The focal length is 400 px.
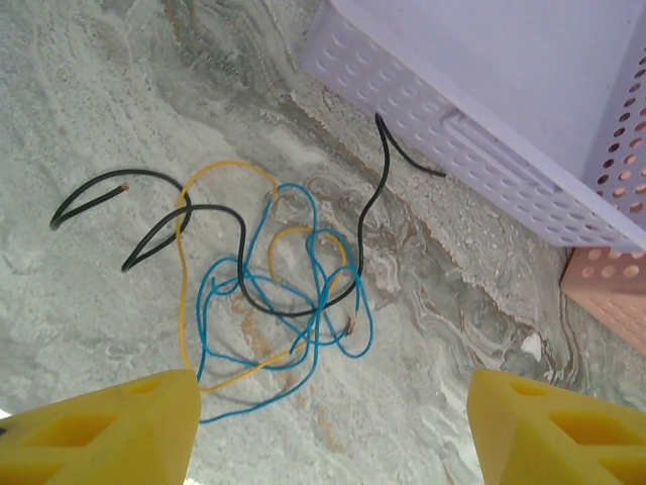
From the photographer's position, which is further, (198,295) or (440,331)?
(440,331)

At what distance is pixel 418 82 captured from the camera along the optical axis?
19.2cm

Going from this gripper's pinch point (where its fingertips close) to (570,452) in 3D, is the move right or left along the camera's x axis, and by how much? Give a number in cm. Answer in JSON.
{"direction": "right", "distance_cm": 3.5}

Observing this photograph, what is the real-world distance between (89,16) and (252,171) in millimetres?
116

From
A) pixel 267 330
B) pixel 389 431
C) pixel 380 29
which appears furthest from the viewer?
pixel 389 431

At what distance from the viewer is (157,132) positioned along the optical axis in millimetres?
216

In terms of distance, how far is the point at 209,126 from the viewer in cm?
22.6

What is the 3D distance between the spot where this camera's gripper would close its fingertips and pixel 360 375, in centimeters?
16.4

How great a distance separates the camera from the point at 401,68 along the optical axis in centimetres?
18.7

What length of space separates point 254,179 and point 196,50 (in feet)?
0.265

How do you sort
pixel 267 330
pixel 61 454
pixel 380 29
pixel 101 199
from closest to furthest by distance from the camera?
1. pixel 61 454
2. pixel 380 29
3. pixel 101 199
4. pixel 267 330

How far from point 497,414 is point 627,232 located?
19.5 cm

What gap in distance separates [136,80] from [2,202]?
9.1cm

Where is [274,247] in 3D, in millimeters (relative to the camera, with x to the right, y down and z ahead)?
(-32, 2, 234)

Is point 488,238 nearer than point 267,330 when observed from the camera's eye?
No

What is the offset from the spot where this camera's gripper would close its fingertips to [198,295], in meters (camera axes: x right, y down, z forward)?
(-0.072, -0.006, 0.124)

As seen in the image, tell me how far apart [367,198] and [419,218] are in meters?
0.040

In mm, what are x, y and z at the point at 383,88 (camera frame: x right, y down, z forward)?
(30, -85, 216)

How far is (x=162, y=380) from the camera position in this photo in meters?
0.083

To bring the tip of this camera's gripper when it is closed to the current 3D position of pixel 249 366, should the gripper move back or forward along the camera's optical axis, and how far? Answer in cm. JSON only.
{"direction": "forward", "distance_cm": 13.3}

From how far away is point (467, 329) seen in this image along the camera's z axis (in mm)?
277

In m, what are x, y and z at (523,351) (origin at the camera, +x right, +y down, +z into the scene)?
(0.145, 0.080, 0.293)

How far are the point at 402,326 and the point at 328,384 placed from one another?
61mm

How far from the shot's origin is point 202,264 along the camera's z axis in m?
0.220

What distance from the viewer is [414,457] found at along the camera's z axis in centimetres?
25.8

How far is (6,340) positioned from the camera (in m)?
0.188

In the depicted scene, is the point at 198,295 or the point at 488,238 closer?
the point at 198,295
